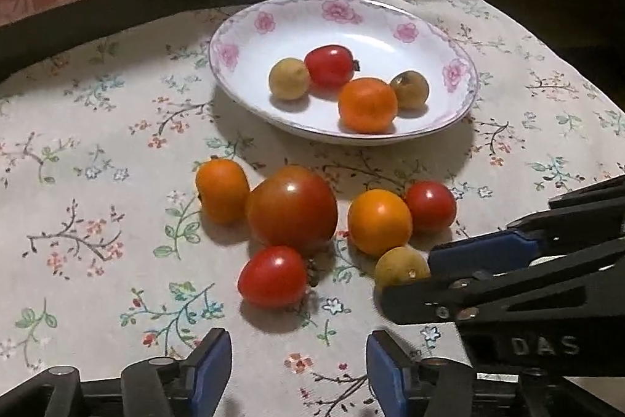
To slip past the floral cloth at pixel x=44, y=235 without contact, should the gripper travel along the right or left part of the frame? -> Right.
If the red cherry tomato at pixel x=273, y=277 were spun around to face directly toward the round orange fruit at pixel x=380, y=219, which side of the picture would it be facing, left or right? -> Right.
